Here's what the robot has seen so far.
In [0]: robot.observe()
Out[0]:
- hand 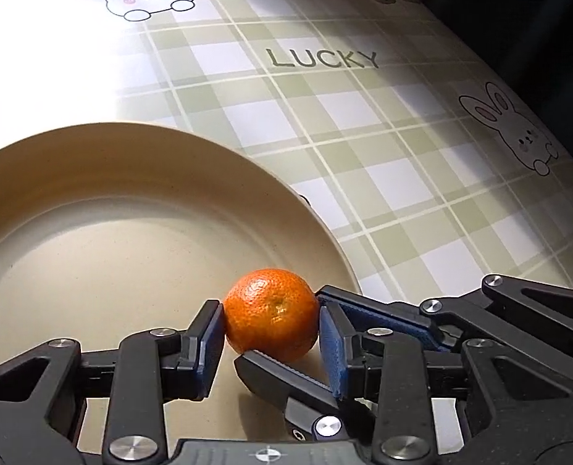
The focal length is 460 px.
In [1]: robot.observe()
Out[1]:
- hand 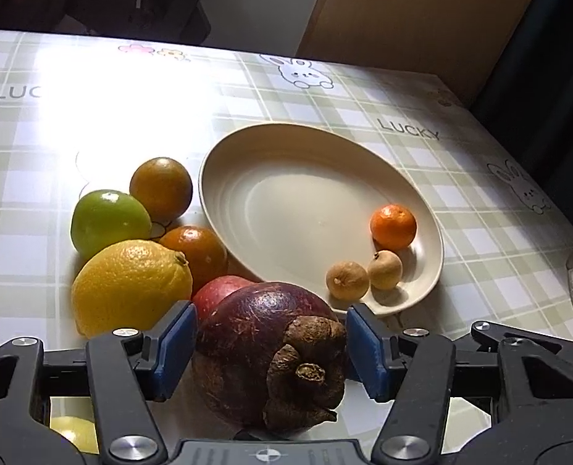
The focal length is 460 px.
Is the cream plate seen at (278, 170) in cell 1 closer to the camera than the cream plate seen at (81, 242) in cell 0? no
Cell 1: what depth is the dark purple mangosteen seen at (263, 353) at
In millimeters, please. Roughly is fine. 138
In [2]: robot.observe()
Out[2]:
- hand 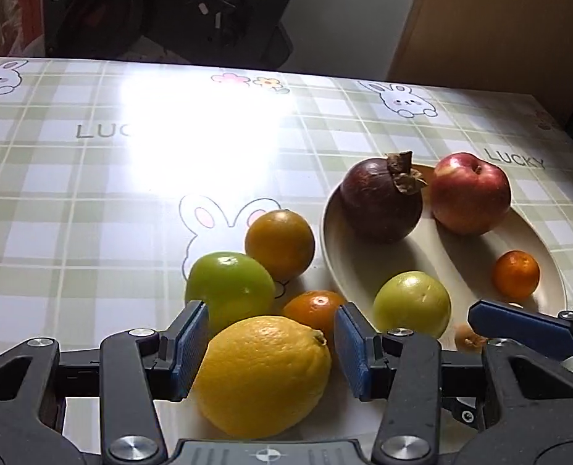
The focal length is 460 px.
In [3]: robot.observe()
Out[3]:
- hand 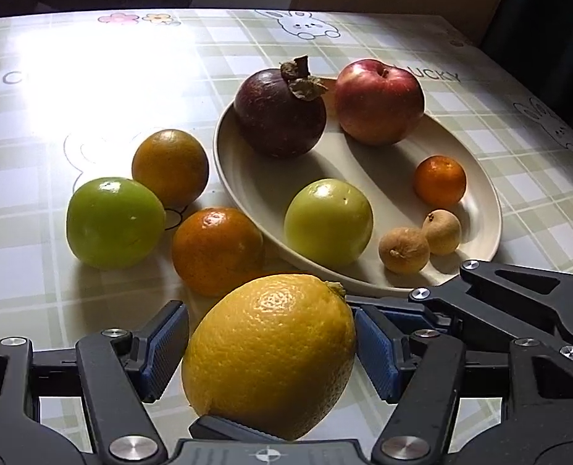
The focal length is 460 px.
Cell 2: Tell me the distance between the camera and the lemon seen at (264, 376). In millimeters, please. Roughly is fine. 188
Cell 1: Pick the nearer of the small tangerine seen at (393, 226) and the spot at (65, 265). spot at (65, 265)
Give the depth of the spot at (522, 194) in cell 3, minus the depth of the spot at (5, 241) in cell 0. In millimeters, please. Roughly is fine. 184
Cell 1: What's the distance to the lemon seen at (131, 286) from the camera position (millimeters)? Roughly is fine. 206
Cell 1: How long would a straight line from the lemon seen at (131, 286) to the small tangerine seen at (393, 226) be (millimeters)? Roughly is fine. 210
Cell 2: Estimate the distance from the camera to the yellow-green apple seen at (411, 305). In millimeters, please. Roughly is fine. 248
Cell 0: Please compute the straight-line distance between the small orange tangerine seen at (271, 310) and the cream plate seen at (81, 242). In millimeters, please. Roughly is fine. 95
